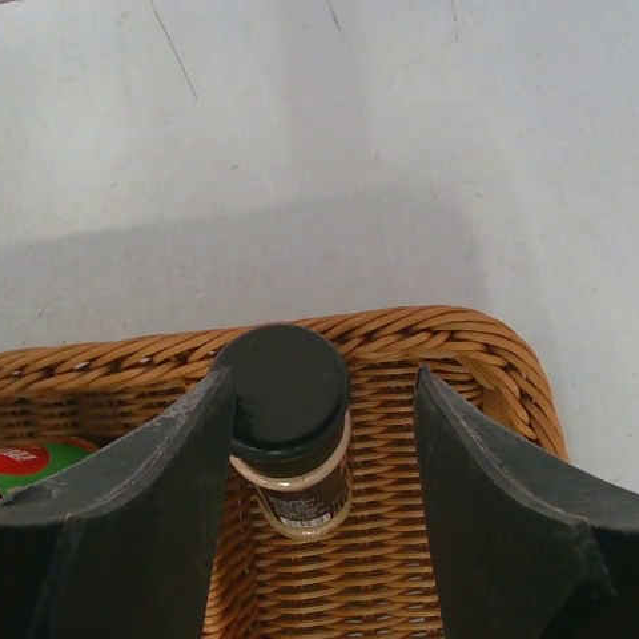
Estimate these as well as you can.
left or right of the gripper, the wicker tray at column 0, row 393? left
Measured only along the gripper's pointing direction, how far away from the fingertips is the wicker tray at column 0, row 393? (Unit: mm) 39
